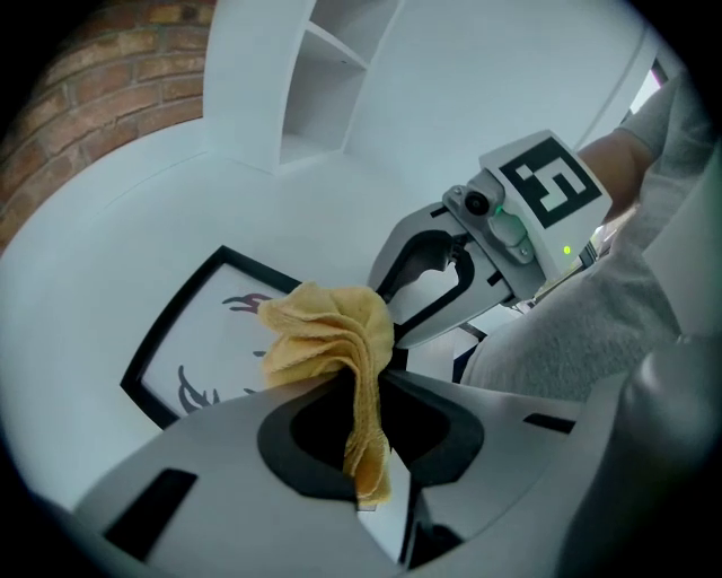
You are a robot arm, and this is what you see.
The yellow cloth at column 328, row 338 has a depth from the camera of 4 inches.
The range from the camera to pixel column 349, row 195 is 12 inches.
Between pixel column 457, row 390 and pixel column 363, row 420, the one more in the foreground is pixel column 457, row 390.
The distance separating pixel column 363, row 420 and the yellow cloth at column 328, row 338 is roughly 2 inches.
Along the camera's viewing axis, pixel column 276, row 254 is 7 inches out.
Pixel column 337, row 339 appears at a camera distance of 4 inches.
